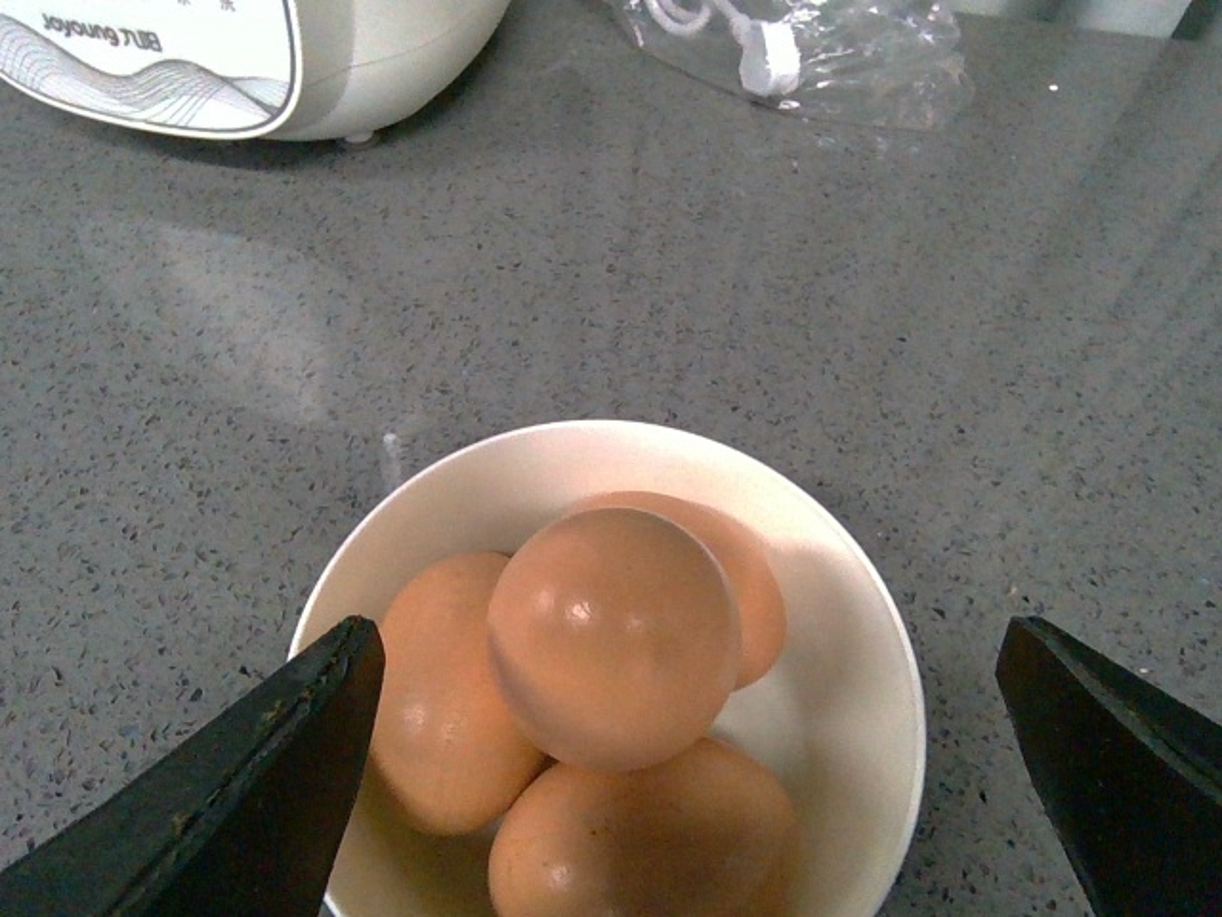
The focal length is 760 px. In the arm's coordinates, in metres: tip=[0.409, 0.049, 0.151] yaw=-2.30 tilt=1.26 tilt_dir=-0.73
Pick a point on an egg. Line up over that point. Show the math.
Egg: at (613, 637)
Spot straight below the gripper: (663, 685)
Offset right in the picture ≈ -0.007 m
Offset up in the picture ≈ 0.005 m
Picture right, in the arm's axes = (cos(yaw), sin(yaw)) = (cos(-2.30), sin(-2.30)) = (-0.666, -0.746)
Picture up, in the arm's axes = (-sin(yaw), cos(yaw)) = (0.746, -0.666)
Move = offset right * picture right + offset up * picture up = -0.007 * (-0.666, -0.746) + 0.005 * (0.746, -0.666) = (0.008, 0.002) m
Goal = tip + move = (0.409, 0.049) + (0.008, 0.002) = (0.417, 0.051) m
Length of the move = sqrt(0.008^2 + 0.002^2) = 0.008 m
Lined up before moving (within 0.02 m)? 0.008 < 0.02, so yes
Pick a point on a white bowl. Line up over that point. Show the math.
White bowl: at (858, 629)
Spot straight below the gripper: (663, 685)
Offset right in the picture ≈ 0.044 m
Offset up in the picture ≈ 0.030 m
Picture right, in the arm's axes = (cos(yaw), sin(yaw)) = (cos(-2.30), sin(-2.30)) = (-0.666, -0.746)
Picture up, in the arm's axes = (-sin(yaw), cos(yaw)) = (0.746, -0.666)
Move = offset right * picture right + offset up * picture up = 0.044 * (-0.666, -0.746) + 0.030 * (0.746, -0.666) = (-0.007, -0.053) m
Goal = tip + move = (0.409, 0.049) + (-0.007, -0.053) = (0.402, -0.004) m
Length of the move = sqrt((-0.007)^2 + (-0.053)^2) = 0.053 m
Lined up before moving (within 0.02 m)? 0.053 >= 0.02, so no
